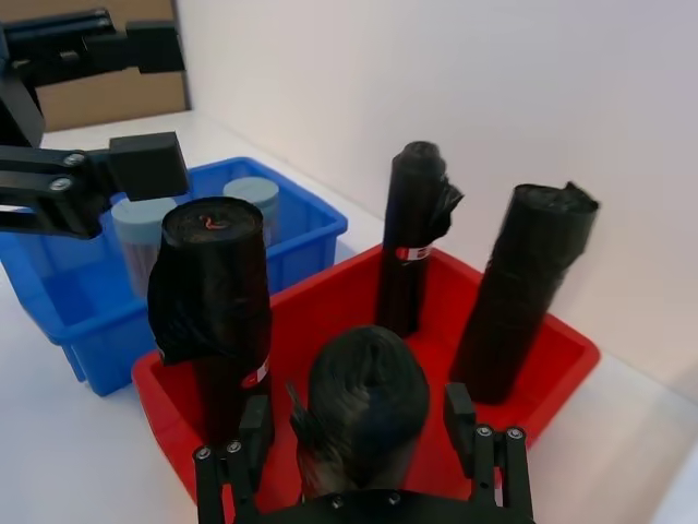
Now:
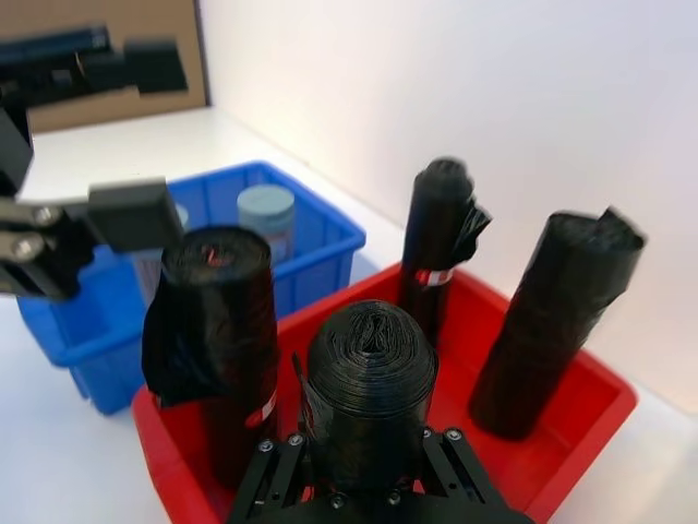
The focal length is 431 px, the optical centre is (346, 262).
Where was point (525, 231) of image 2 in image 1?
[496, 214]
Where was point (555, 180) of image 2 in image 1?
[522, 164]
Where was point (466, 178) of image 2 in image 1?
[439, 158]
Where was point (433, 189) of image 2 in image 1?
[410, 168]
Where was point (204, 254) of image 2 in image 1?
[202, 220]
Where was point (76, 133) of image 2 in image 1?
[56, 135]
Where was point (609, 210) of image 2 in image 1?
[569, 183]
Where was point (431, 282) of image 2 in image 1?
[410, 257]
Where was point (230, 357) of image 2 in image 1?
[228, 316]
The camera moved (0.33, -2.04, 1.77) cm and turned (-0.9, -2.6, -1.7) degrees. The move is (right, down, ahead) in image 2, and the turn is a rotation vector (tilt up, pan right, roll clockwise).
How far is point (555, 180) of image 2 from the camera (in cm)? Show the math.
In image 1: (522, 164)
Lens distortion: small
With the camera's turn undone = (522, 164) rotated by (0.9, 2.6, 1.7) degrees = (549, 160)
Parallax in y = 160 - 180 = -20 px
Pixels from centre = 160 - 262 = -102 px
Depth = (focal length * move down - pixels from centre * move ahead) / parallax = (431 * (-2.04) - (-102) * 1.77) / (-20) = (-879.24 - (-180.54)) / (-20) = -698.7 / (-20) = 34.9 cm
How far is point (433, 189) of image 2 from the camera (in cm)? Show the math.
In image 1: (410, 168)
Lens distortion: small
With the camera's turn undone = (410, 168) rotated by (0.9, 2.6, 1.7) degrees = (433, 162)
Parallax in y = 162 - 189 = -27 px
Pixels from centre = 162 - 262 = -100 px
Depth = (focal length * move down - pixels from centre * move ahead) / parallax = (431 * (-2.04) - (-100) * 1.77) / (-27) = (-879.24 - (-177)) / (-27) = -702.24 / (-27) = 26.0 cm
